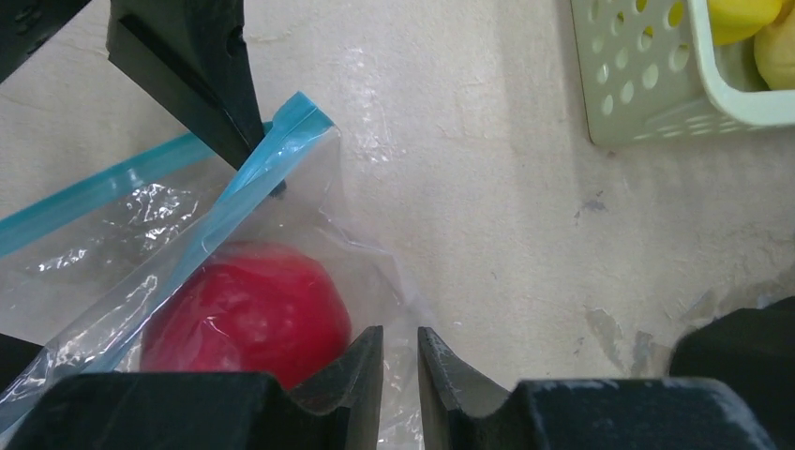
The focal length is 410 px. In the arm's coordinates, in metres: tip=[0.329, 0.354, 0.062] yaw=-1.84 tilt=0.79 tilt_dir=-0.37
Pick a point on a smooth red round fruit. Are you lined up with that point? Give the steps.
Smooth red round fruit: pixel (255, 318)
Where the gripper would land if lowered vertically: (388, 310)
Offset right in the picture ≈ -0.046 m
Offset up in the picture ≈ 0.008 m
Picture right, in the arm's axes = (cos(yaw), sin(yaw)) = (cos(-1.84), sin(-1.84)) = (-0.266, -0.964)
Picture up, in the arm's axes = (-sin(yaw), cos(yaw)) = (0.964, -0.266)
Move = offset right × picture right + offset up × picture up = -0.046 × (-0.266, -0.964) + 0.008 × (0.964, -0.266) = (0.020, 0.042) m
Goal = tip + move = (0.329, 0.354) + (0.020, 0.042) = (0.349, 0.396) m
Distance to move = √(0.020² + 0.042²) = 0.047 m
Lined up (within 0.02 m)? 0.047 ≥ 0.02, so no
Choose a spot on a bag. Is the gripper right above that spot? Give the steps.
Bag: pixel (106, 246)
Where the gripper would land if lowered vertically: (388, 310)
Offset right in the picture ≈ -0.131 m
Offset up in the picture ≈ 0.032 m
Picture right, in the arm's axes = (cos(yaw), sin(yaw)) = (cos(-1.84), sin(-1.84)) = (-0.266, -0.964)
Picture up, in the arm's axes = (-sin(yaw), cos(yaw)) = (0.964, -0.266)
Move = offset right × picture right + offset up × picture up = -0.131 × (-0.266, -0.964) + 0.032 × (0.964, -0.266) = (0.066, 0.118) m
Goal = tip + move = (0.329, 0.354) + (0.066, 0.118) = (0.395, 0.472) m
Distance to move = √(0.066² + 0.118²) = 0.135 m
Lined up (within 0.02 m)? 0.135 ≥ 0.02, so no
